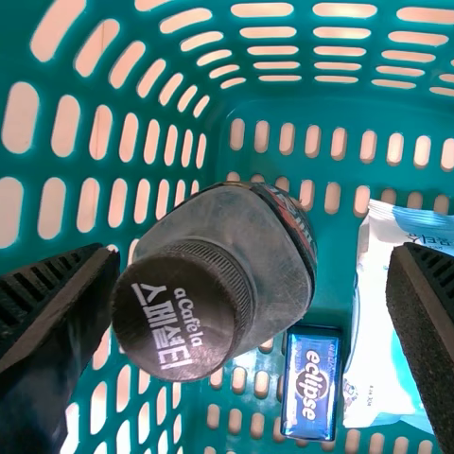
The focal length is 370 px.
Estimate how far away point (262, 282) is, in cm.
12.3
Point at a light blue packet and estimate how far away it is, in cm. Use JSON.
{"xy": [375, 326], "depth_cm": 21.7}
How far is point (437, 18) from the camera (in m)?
0.148
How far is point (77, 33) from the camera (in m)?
0.127
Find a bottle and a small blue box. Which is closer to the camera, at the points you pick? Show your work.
Bottle: pixel (260, 255), depth ≈ 12.4 cm
Small blue box: pixel (311, 382), depth ≈ 24.6 cm
Comparison: 12.4 < 24.6
Answer: bottle
